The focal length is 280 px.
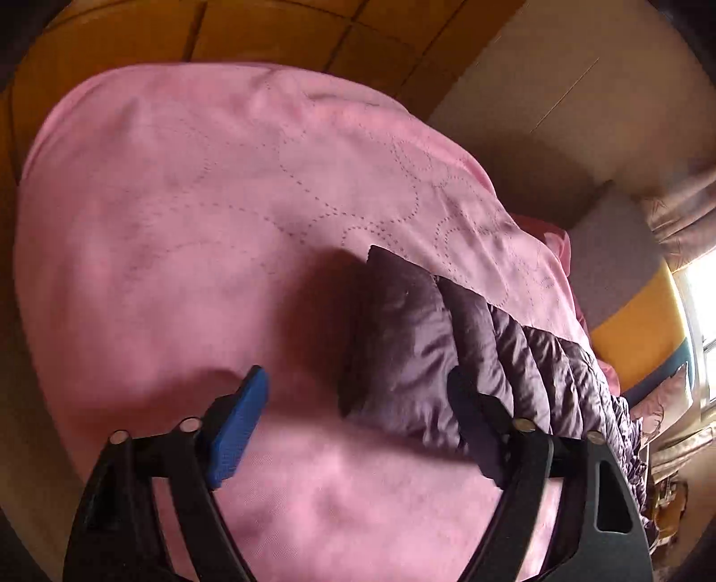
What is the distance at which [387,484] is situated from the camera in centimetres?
12.4

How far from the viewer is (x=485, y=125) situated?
961mm

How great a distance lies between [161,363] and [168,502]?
6.4cm

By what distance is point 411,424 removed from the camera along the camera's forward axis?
0.396 feet

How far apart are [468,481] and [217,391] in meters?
0.16

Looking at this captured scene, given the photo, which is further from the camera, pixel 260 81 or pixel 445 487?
pixel 260 81

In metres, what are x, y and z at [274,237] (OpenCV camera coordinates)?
(-0.051, -0.038, 0.165)

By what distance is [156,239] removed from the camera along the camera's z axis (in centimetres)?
12.5

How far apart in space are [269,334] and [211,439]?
7.4 centimetres

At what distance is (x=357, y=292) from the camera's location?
176 millimetres

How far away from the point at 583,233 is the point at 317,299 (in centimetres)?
100.1

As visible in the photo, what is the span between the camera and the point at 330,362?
145mm

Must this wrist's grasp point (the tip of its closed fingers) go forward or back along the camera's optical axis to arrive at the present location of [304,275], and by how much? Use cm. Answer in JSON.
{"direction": "forward", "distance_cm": 3.3}

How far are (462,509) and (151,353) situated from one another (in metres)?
0.20

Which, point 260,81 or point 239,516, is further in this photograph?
point 260,81

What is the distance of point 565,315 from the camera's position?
0.31 meters

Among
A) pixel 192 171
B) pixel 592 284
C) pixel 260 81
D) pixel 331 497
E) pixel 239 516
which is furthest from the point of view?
pixel 592 284

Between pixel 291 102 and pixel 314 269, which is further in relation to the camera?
pixel 291 102

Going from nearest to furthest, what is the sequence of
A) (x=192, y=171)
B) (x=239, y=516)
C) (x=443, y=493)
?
(x=239, y=516)
(x=443, y=493)
(x=192, y=171)

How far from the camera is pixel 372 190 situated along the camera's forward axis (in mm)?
233

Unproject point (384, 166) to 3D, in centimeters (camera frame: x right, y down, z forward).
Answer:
(2.9, -13.6, 26.3)

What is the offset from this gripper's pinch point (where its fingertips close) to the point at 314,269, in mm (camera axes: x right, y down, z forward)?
(-25, -52, 37)

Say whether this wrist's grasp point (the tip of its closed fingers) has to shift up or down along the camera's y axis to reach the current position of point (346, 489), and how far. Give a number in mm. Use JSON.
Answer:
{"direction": "down", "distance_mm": 60}

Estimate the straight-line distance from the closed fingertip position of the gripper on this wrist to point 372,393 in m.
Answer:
0.02

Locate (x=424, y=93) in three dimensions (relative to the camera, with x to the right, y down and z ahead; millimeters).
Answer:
(289, -875, 922)

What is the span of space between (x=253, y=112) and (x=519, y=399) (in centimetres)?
32.7

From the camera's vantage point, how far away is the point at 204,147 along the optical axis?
0.17m
